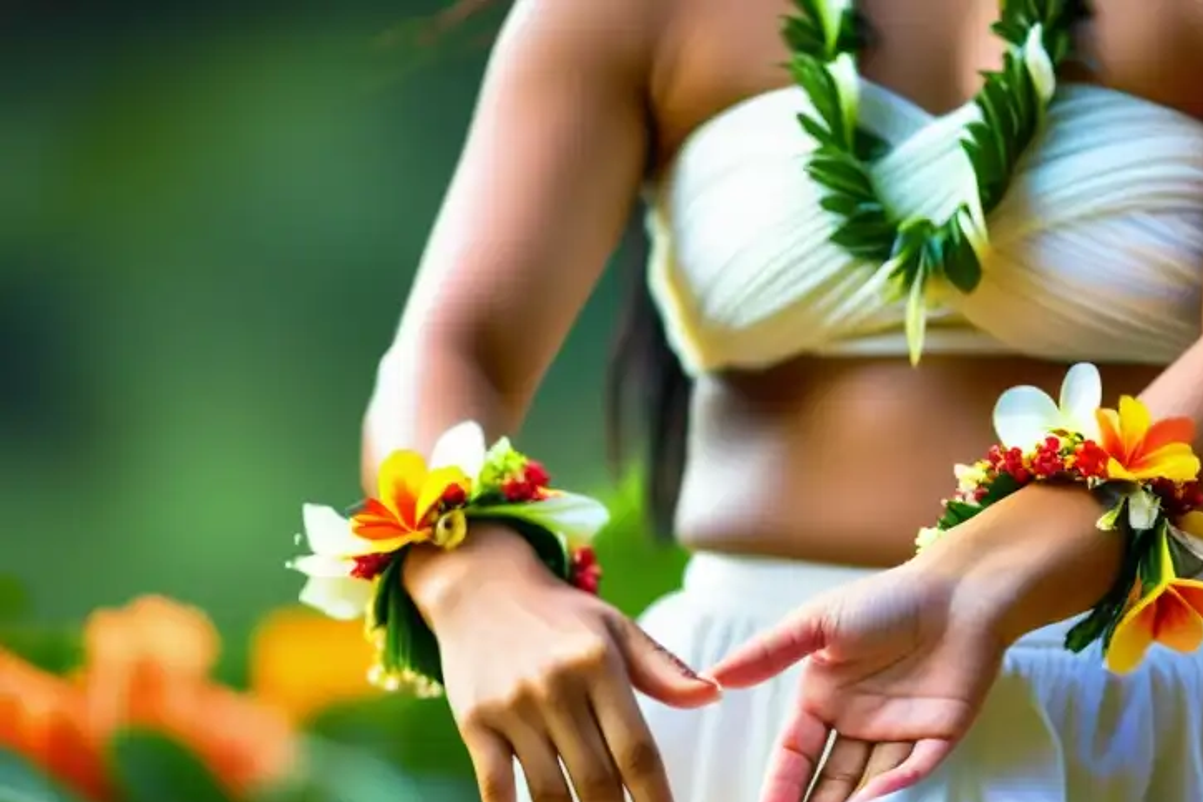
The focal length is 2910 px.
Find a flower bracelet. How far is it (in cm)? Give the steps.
Location: (438, 522)
Endpoints: (306, 605), (598, 502)
Span in the image = √((598 - 306)² + (605 - 502)²) = 310 px
Real span ≈ 14.0 cm
Distance = focal length × real span / span in the image = 2910 × 14.0 / 310 = 131.4 cm
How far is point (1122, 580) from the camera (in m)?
1.288
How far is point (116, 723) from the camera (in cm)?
172.1
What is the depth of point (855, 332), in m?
1.451
